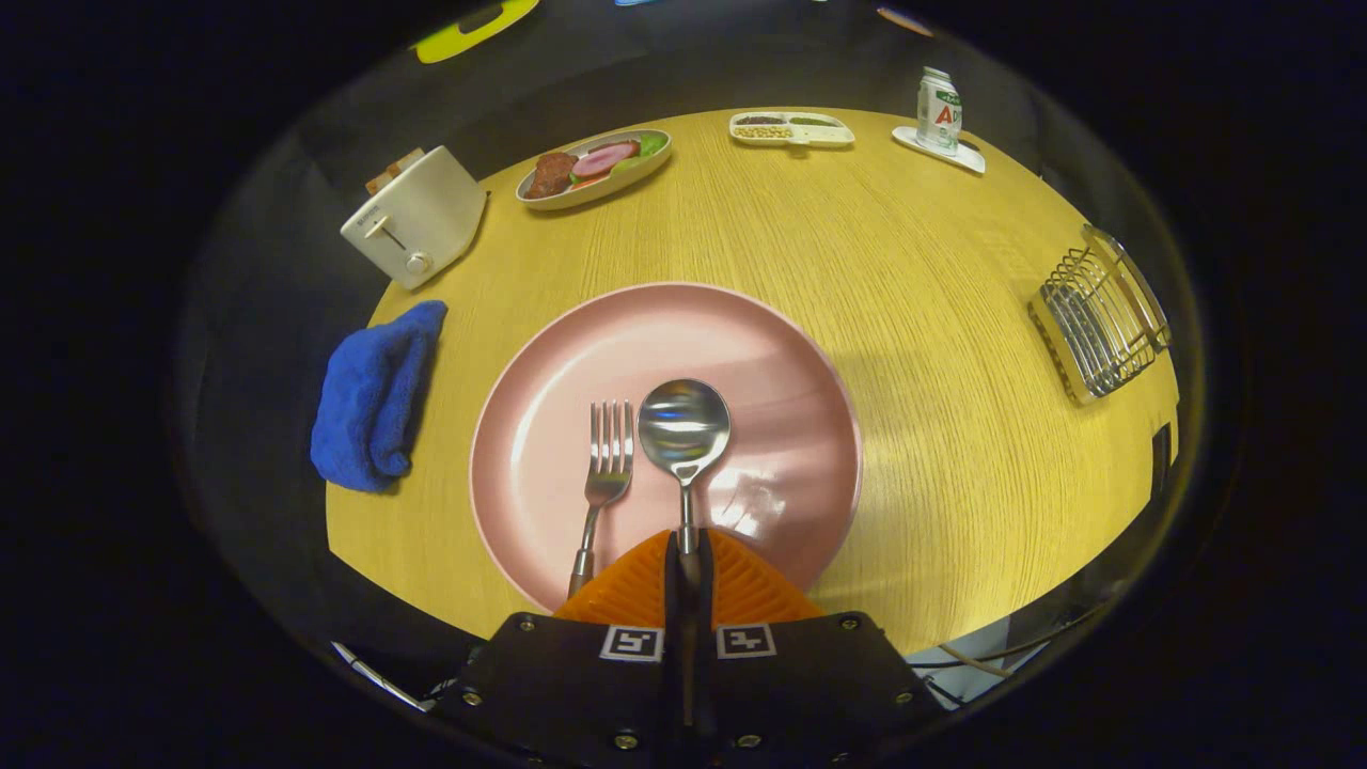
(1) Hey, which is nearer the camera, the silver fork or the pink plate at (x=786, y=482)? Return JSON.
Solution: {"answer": "pink plate"}
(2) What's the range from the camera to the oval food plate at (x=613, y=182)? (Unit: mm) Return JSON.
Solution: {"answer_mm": 278}
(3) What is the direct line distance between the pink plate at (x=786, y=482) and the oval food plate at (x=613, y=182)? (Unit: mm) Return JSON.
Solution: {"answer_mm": 338}
